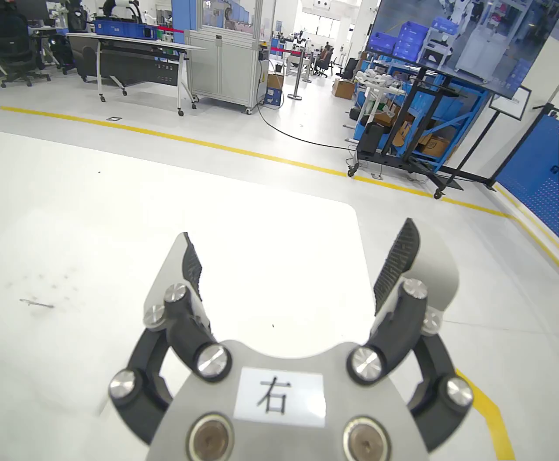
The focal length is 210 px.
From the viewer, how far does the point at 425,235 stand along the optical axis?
89mm

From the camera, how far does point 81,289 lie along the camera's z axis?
0.876 feet

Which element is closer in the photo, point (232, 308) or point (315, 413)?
point (315, 413)

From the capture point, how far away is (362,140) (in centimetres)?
235.7

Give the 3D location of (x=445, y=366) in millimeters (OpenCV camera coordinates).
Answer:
(54, 49, 66)

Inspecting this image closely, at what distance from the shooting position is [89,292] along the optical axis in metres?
0.266

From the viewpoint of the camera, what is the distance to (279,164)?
2.215 metres

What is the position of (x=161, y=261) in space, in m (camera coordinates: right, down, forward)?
(-0.190, 0.065, 0.322)

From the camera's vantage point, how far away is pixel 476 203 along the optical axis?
7.224ft

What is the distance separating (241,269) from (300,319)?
118mm

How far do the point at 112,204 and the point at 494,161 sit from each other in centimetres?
387.6

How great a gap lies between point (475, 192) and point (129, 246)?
3.317 m

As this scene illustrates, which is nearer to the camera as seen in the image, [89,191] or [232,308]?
[232,308]

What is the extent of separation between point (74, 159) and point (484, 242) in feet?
8.458

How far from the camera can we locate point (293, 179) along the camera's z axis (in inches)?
79.81

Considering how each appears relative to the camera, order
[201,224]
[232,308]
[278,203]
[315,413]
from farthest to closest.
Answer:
[278,203] > [201,224] > [232,308] > [315,413]

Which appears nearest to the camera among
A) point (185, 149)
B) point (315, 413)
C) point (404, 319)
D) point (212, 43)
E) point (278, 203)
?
point (315, 413)

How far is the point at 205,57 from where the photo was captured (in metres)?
2.862

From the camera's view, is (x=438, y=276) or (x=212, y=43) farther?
(x=212, y=43)

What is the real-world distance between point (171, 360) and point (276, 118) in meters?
3.715

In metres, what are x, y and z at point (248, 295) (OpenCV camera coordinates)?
(-0.050, 0.111, 0.305)

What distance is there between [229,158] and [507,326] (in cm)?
248.8

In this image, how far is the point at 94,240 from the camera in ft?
1.074
